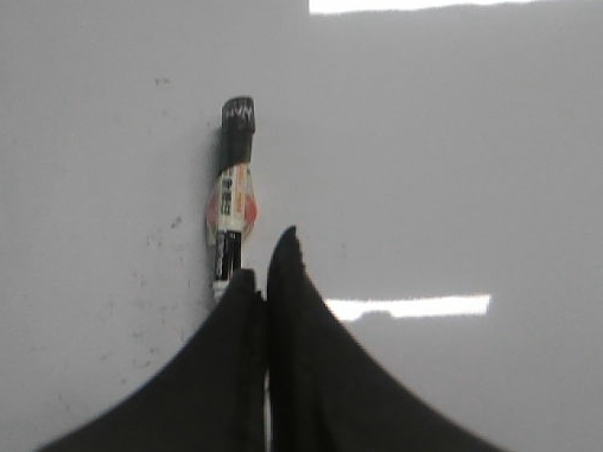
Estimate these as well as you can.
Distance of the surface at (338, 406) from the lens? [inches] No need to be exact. 3 inches.
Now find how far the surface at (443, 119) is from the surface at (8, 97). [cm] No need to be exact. 28 centimetres.
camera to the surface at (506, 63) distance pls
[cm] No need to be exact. 38 centimetres.
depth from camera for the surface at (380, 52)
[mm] 380 millimetres.
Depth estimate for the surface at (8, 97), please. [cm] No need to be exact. 36 centimetres.
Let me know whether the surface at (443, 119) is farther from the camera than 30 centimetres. Yes.
